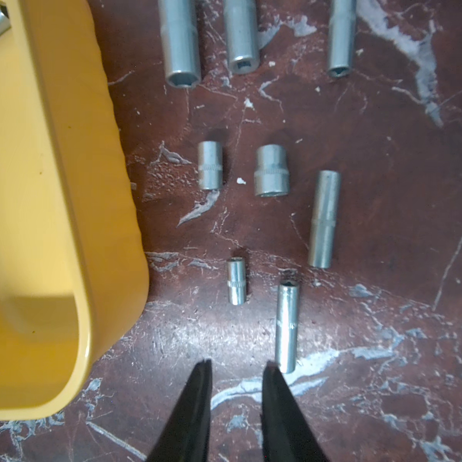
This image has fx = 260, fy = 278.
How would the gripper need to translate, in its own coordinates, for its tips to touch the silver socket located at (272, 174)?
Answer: 18 millimetres right; 52 millimetres up; 66 millimetres forward
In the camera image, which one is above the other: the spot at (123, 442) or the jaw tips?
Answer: the jaw tips
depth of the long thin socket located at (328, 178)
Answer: approx. 129 millimetres
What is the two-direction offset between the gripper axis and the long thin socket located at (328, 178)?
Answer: 46 millimetres right; 50 millimetres up
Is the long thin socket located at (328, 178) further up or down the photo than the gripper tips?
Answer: up
